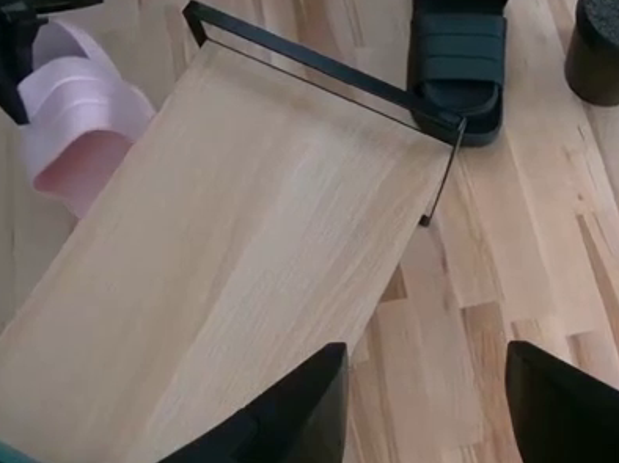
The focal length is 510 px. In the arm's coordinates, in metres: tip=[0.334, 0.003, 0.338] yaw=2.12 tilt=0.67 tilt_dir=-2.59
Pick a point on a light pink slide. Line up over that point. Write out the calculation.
Light pink slide: pixel (90, 112)
Spot straight below the gripper: (397, 418)
Error right in the picture ≈ -0.222 m
Error up in the picture ≈ 0.201 m
Picture right, in the arm's axes = (cos(yaw), sin(yaw)) = (cos(2.12), sin(2.12)) = (-0.522, 0.853)
Picture up, in the arm's axes = (-sin(yaw), cos(yaw)) = (-0.853, -0.522)
Move = error right * picture right + error up * picture up = -0.222 * (-0.522, 0.853) + 0.201 * (-0.853, -0.522) = (-0.056, -0.294) m
Goal = tip + move = (0.334, 0.003) + (-0.056, -0.294) = (0.278, -0.291) m
Distance to move = sqrt((-0.056)^2 + (-0.294)^2) = 0.299 m
Lined up to begin with (within 0.02 m)? 0.299 >= 0.02, so no
